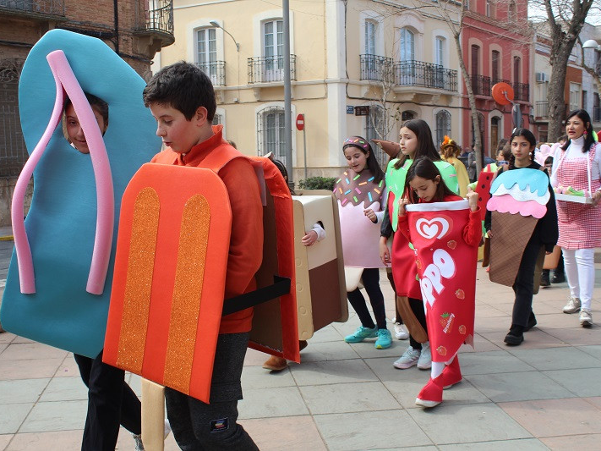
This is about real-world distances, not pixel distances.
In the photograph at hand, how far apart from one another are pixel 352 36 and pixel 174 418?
84.1ft

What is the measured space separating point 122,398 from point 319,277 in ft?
6.37

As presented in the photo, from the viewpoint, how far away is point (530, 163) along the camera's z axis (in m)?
5.51

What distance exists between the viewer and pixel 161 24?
70.1 ft

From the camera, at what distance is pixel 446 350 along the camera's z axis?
4.18 m

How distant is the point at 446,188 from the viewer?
4.37 metres

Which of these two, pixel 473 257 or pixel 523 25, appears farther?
pixel 523 25

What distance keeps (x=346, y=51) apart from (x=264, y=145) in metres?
4.97

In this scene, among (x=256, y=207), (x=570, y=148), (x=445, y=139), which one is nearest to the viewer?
(x=256, y=207)

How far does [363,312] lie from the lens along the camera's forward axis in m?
5.57

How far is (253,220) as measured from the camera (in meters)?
2.32

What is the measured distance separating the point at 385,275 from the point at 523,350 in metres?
3.78

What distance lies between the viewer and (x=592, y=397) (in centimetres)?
427

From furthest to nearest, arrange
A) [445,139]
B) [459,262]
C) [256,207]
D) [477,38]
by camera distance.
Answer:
[477,38], [445,139], [459,262], [256,207]

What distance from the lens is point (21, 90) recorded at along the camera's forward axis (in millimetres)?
2926

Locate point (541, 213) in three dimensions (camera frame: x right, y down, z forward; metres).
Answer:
(1.82, -0.09, 5.31)

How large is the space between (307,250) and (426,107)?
90.5 ft

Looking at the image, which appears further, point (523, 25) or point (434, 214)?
point (523, 25)

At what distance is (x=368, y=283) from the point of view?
216 inches

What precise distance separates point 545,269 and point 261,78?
21161mm

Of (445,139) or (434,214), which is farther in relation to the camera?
(445,139)

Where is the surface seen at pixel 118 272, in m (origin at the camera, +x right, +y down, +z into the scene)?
(-0.66, 0.17, 2.53)

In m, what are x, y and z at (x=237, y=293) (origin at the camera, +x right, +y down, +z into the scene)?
(-0.22, 0.23, 2.37)
